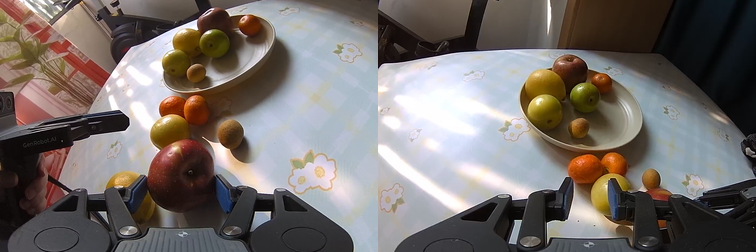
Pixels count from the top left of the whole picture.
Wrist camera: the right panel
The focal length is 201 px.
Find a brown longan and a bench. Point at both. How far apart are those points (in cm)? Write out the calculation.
Brown longan: pixel (578, 128), depth ~ 26.6 cm
Bench: pixel (445, 119), depth ~ 24.2 cm
Gap in the image plane ~ 20.1 cm
Depth gap = 26.6 - 24.2 = 2.4 cm
Distance = sqrt(gap in the image plane**2 + depth gap**2) = sqrt(20.1**2 + 2.4**2) = 20.2 cm
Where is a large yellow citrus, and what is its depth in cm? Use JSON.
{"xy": [545, 84], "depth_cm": 27.4}
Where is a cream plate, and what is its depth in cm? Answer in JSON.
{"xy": [620, 125], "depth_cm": 32.8}
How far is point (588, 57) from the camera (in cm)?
48.4
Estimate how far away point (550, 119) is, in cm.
25.5
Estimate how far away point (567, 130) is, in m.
0.288
